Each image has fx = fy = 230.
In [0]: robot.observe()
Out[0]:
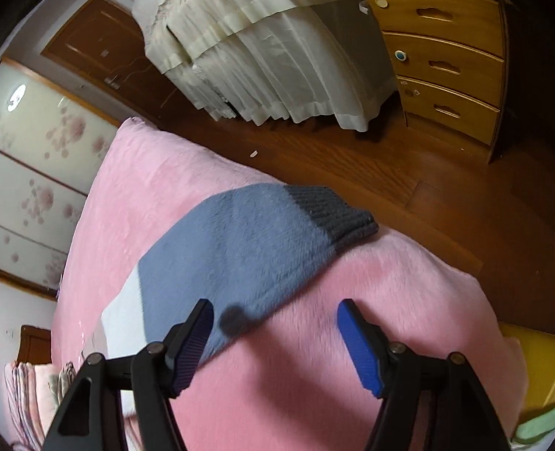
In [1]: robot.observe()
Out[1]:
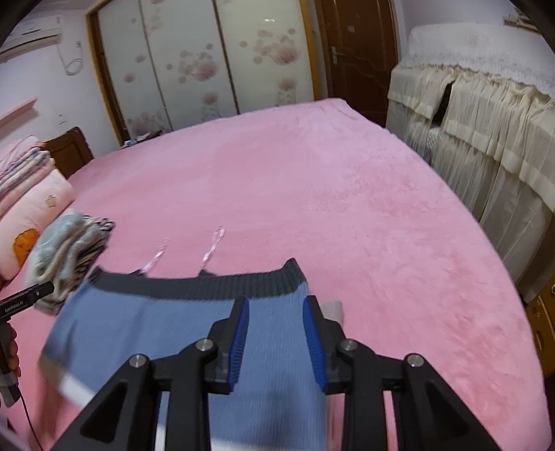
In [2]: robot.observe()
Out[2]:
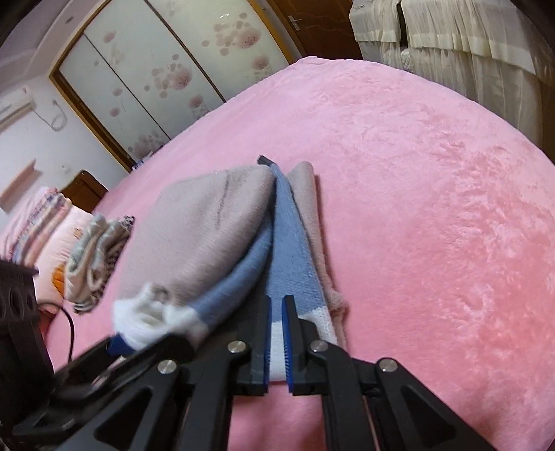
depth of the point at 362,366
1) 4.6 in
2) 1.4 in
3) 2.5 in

3)

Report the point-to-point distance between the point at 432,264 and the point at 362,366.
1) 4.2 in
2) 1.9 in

1)

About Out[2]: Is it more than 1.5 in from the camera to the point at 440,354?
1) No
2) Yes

2)

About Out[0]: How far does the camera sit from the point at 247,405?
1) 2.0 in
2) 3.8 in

2)

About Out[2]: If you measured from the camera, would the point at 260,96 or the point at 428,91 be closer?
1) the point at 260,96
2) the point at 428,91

2)

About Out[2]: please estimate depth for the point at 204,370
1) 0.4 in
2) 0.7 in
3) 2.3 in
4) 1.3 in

3)

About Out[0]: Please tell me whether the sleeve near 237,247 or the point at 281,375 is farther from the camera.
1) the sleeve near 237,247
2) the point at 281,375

1)

